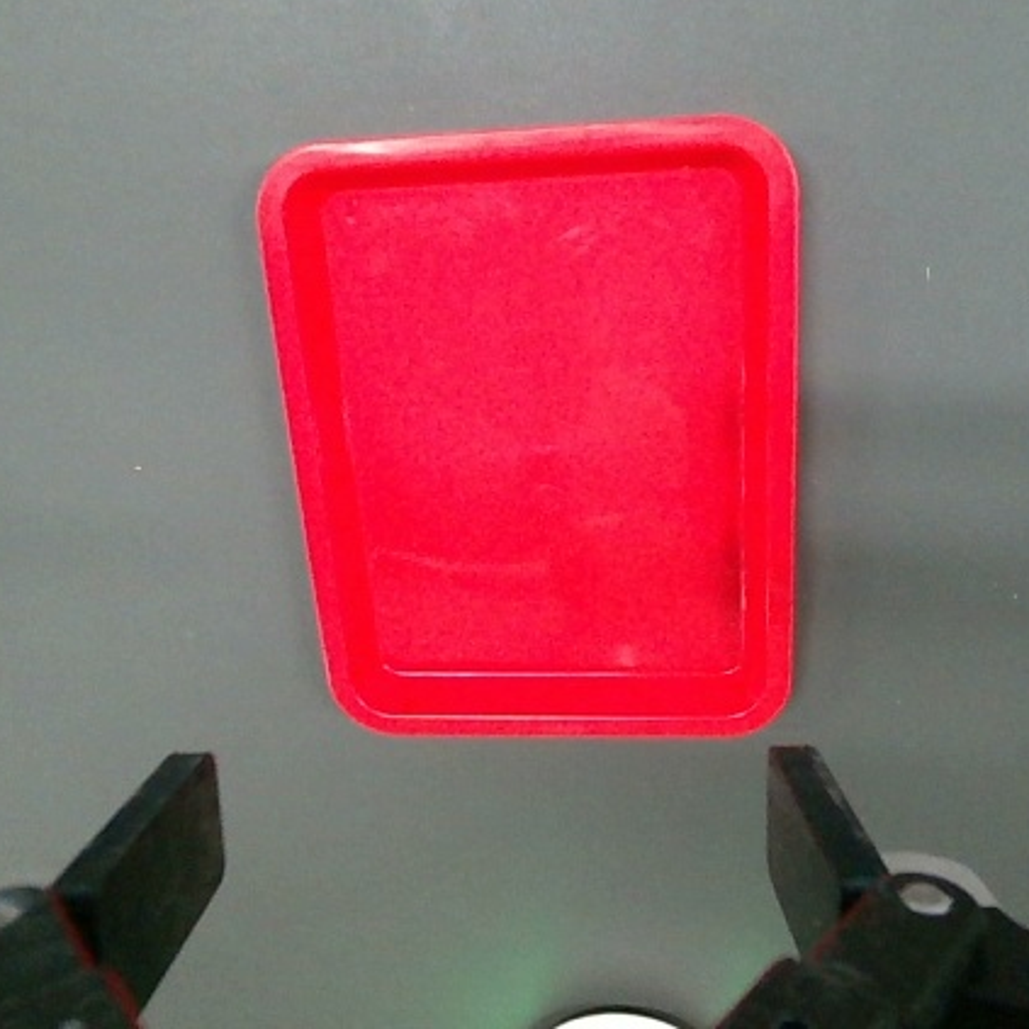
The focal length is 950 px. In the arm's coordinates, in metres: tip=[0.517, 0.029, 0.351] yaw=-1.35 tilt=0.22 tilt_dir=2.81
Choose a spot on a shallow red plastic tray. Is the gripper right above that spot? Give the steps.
Shallow red plastic tray: at (782, 446)
Where the gripper would land: (615, 388)
Offset right in the picture ≈ 0.086 m
Offset up in the picture ≈ -0.027 m
Picture right, in the arm's axes = (cos(yaw), sin(yaw)) = (cos(-1.35), sin(-1.35)) = (0.219, -0.976)
Picture up, in the arm's axes = (-sin(yaw), cos(yaw)) = (0.976, 0.219)
Move = offset right × picture right + offset up × picture up = 0.086 × (0.219, -0.976) + (-0.027) × (0.976, 0.219) = (-0.008, -0.090) m
Target = tip + move = (0.517, 0.029) + (-0.008, -0.090) = (0.509, -0.061) m
Length of the move = √((-0.008)² + (-0.090)²) = 0.090 m
Lined up (within 0.02 m)? 0.090 ≥ 0.02, so no
